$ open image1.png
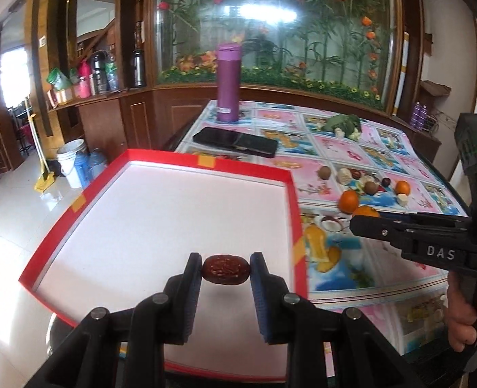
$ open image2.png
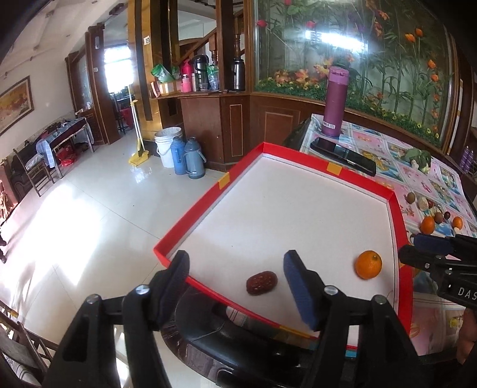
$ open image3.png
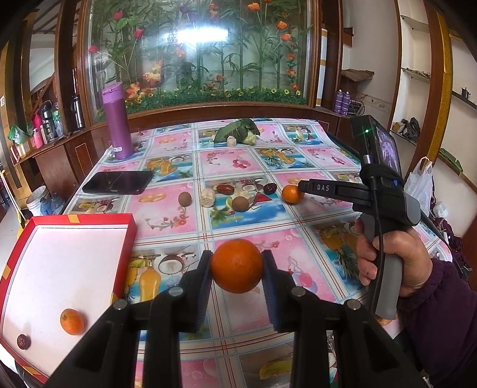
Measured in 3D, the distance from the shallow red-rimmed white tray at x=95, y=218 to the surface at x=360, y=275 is 37.6cm.
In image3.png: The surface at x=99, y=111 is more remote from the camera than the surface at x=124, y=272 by 88.0cm.
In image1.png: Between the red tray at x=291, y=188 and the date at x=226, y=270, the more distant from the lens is the red tray.
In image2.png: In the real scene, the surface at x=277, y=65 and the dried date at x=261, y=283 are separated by 155.1cm, point to point.
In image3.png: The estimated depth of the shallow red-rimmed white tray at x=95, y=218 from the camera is 23.2cm.
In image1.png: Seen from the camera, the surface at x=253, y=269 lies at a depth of 10.8cm.
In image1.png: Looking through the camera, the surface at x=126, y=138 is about 135.0cm away.
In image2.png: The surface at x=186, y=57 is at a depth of 144.0cm.
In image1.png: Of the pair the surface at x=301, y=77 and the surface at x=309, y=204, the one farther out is the surface at x=301, y=77.
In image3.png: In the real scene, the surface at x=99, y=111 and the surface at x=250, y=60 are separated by 123.6cm, point to point.
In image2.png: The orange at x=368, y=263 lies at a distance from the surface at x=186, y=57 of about 219.6cm.
